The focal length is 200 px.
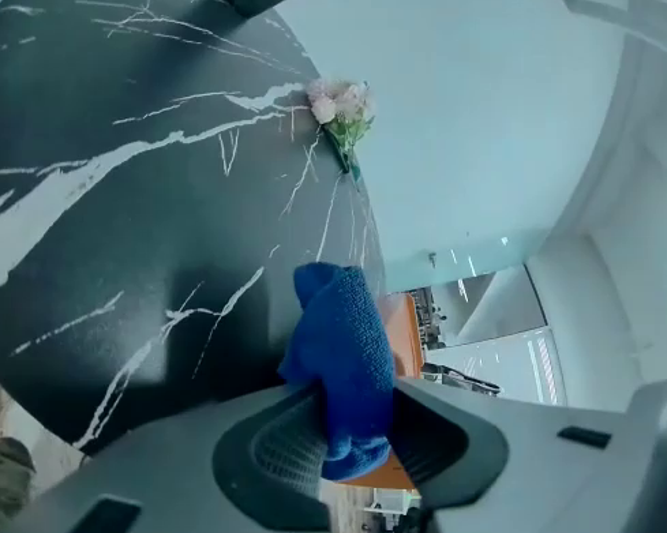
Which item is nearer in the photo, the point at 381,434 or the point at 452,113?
the point at 381,434

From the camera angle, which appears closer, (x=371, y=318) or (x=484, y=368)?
(x=371, y=318)

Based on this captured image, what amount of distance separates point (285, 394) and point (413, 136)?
4.397 ft

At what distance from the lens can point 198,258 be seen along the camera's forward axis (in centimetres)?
9.8

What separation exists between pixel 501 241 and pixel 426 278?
1.058 m

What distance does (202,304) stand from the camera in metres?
0.095

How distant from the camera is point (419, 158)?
1.158 metres

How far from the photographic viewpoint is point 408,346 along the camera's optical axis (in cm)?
29.2

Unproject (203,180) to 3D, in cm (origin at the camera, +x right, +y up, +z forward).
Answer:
(-7.7, 5.1, 10.8)

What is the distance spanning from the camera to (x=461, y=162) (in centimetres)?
114.6

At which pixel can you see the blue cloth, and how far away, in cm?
(344,355), 8.0 cm

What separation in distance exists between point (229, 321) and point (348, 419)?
0.080m

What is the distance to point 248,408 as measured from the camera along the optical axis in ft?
0.208

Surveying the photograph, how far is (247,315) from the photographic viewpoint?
0.396 feet

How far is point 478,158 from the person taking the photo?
1098mm

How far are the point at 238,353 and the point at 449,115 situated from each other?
1.368 metres

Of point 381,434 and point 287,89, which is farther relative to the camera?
point 287,89

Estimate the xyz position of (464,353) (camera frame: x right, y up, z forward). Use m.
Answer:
(1.618, -1.093, 2.138)
